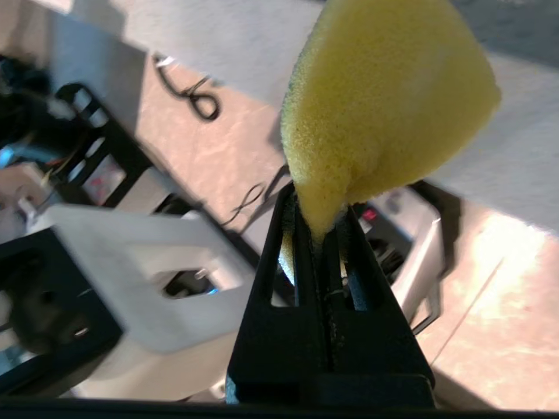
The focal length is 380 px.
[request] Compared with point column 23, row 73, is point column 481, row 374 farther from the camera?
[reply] no
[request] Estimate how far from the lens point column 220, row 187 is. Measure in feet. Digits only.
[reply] 5.6
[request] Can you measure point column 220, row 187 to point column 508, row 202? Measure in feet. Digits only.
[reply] 4.9
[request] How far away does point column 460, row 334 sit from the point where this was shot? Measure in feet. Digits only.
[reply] 4.0
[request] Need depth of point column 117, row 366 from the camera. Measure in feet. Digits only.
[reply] 0.7
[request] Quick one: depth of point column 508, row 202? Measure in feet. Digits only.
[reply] 0.9
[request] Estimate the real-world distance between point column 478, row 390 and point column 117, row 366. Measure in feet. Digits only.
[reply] 4.4
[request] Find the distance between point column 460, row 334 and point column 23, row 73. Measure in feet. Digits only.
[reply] 8.4
